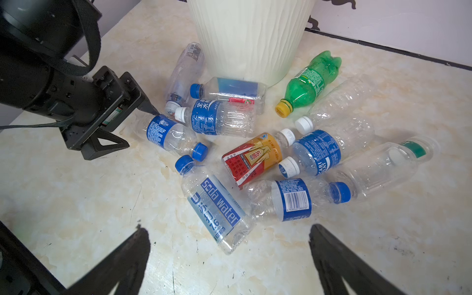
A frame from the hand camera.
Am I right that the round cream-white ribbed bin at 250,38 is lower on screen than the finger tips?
No.

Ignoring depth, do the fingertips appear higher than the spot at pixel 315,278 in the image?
Yes.

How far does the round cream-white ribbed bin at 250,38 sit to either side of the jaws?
Roughly 3.8 centimeters right for the round cream-white ribbed bin at 250,38.

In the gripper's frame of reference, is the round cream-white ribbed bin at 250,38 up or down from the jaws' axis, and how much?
The up/down offset of the round cream-white ribbed bin at 250,38 from the tool axis, in the gripper's own frame, is 10.4 centimeters up.

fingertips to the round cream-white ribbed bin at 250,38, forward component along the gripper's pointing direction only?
About 24.7 centimeters.

